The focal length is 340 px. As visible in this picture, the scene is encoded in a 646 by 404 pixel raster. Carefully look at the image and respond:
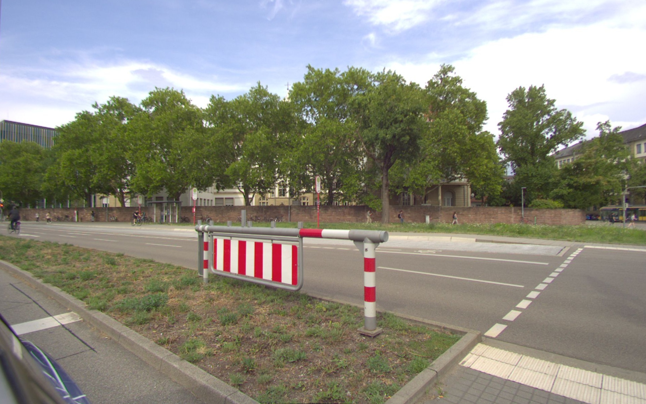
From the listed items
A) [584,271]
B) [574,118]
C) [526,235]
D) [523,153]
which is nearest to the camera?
[584,271]

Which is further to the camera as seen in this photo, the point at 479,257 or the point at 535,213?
the point at 535,213

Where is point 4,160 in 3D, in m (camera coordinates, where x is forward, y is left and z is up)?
(65.43, 61.12, 7.70)

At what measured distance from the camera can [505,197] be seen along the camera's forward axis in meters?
72.9

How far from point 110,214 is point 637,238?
192 ft

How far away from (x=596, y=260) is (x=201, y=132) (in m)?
47.1

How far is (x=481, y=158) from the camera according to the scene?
1491 inches

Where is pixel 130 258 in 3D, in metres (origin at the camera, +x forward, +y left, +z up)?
(8.73, 4.87, -1.46)

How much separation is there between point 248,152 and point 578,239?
3181cm

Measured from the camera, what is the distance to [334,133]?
3467 cm

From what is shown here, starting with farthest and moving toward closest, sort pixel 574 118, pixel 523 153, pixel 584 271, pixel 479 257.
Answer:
pixel 523 153, pixel 574 118, pixel 479 257, pixel 584 271

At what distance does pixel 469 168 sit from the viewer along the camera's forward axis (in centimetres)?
4080

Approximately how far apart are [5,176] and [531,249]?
272 ft

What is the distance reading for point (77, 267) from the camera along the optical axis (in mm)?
7563

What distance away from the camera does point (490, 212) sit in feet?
136

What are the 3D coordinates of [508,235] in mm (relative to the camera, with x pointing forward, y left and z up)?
(15516, -8828, -1559)

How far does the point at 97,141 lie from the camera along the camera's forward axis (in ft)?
152

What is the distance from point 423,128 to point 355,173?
18.0 metres

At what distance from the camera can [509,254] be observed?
384 inches

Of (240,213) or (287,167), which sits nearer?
(287,167)

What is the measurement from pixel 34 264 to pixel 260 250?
5.87 metres

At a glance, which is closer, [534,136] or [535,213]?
[535,213]

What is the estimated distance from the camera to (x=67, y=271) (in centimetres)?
706
